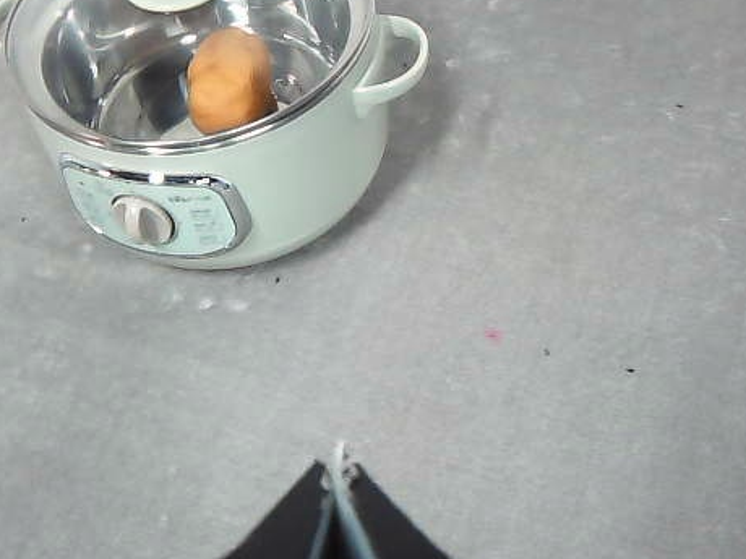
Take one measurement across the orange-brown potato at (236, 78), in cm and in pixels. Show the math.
Physical span: about 5.7 cm
Endpoints: (189, 84), (271, 74)
Span in the image = sqrt((271 - 189)^2 + (84 - 74)^2) = 83 px
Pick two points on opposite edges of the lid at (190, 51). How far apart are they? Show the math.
Physical span: about 23.2 cm
Endpoints: (7, 51), (359, 51)
Span in the image = 359 - 7 = 352 px
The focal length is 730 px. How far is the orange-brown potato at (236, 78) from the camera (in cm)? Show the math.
Distance from the camera = focal length * physical span / span in the image = 730 * 5.7 / 83 = 50.1 cm
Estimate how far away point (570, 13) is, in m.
0.65
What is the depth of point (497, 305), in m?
0.51
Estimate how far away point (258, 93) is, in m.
0.50
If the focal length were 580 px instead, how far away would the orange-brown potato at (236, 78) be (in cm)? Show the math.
Distance from the camera = focal length * physical span / span in the image = 580 * 5.7 / 83 = 39.8 cm
